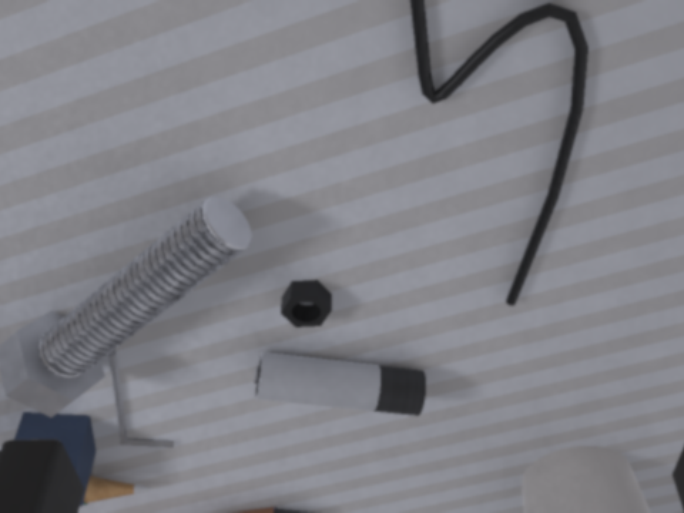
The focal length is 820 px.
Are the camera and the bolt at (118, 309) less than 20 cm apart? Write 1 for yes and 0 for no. 0
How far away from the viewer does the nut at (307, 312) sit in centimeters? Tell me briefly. Roughly 30.0 cm.
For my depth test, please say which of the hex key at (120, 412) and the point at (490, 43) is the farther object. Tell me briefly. The hex key at (120, 412) is the farther one.
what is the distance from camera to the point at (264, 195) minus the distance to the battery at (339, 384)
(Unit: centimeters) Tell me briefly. That's about -4.5 cm.
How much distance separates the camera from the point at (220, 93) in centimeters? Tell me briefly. About 24.1 cm from the camera.
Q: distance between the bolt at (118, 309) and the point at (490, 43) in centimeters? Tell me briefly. It's about 14.5 cm.
